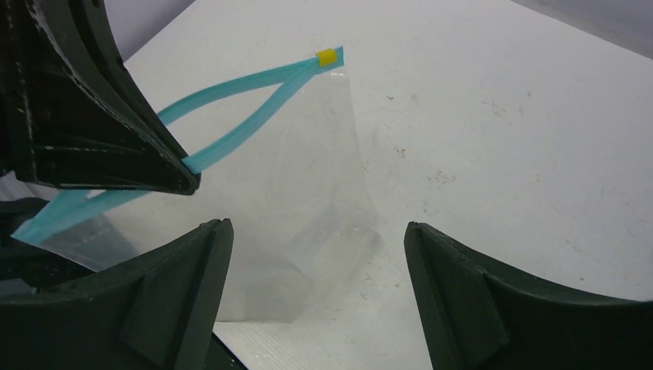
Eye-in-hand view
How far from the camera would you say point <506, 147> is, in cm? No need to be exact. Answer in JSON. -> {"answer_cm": 47}
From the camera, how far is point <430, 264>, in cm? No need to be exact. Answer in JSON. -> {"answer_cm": 12}
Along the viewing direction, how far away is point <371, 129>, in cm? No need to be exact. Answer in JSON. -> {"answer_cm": 51}
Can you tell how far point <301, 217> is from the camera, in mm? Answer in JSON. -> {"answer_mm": 469}
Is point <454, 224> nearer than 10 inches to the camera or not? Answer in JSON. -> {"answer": false}
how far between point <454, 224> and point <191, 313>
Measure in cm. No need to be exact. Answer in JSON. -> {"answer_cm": 40}
